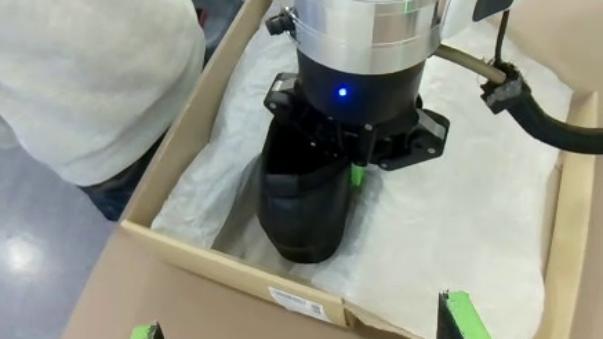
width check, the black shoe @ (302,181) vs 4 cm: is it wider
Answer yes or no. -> Yes.
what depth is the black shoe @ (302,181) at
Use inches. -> 13.8 in.
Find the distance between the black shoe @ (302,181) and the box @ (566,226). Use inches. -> 12.0 in.
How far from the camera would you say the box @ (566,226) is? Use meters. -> 0.464 m.
